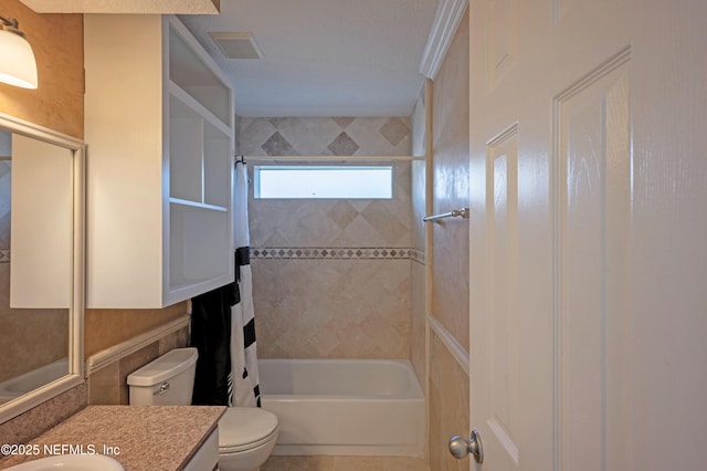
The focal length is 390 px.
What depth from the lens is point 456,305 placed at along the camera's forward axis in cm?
176

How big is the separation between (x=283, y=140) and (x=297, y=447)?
7.66 feet

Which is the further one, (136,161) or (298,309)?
(298,309)

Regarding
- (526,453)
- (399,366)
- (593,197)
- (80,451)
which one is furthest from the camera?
(399,366)

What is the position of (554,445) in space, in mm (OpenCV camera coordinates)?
(288, 301, 556)

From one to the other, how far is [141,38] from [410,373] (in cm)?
267

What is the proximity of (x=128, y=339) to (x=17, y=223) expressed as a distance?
69cm

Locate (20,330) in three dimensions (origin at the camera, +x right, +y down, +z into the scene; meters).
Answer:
(-1.04, 0.29, 1.20)

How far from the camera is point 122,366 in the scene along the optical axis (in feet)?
5.31

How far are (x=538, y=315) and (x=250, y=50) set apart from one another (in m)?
2.01

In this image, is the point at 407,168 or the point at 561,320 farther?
the point at 407,168

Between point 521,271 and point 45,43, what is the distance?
1.62 metres

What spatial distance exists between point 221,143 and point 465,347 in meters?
1.73

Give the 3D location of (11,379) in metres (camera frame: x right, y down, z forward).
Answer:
(-1.02, 0.43, 1.16)

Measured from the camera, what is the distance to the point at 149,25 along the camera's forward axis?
147 centimetres

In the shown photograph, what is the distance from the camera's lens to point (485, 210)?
847mm

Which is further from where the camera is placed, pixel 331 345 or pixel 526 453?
pixel 331 345

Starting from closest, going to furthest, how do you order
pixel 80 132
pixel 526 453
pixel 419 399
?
pixel 526 453, pixel 80 132, pixel 419 399

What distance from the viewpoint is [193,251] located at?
2129 mm

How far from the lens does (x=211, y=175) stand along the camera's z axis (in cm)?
228

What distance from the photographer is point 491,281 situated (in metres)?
0.82

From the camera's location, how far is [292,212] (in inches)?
129

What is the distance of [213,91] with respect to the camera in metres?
2.22
